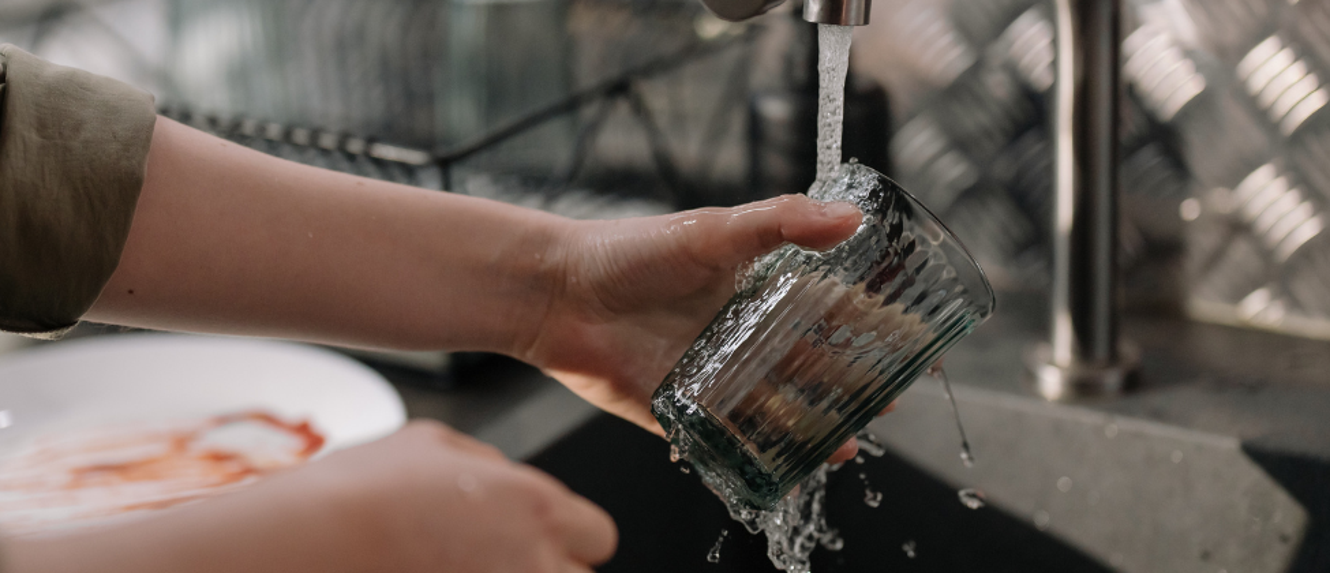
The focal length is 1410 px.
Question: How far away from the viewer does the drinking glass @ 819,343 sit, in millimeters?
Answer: About 497 mm from the camera.

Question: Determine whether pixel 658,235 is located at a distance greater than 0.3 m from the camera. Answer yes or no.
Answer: yes

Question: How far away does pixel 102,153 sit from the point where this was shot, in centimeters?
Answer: It's 52.5 cm away.

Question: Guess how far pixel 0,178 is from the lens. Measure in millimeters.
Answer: Maybe 504 mm.

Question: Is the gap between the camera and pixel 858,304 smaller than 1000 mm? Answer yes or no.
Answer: yes

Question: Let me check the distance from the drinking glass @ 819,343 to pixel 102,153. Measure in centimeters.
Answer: approx 27.4 cm

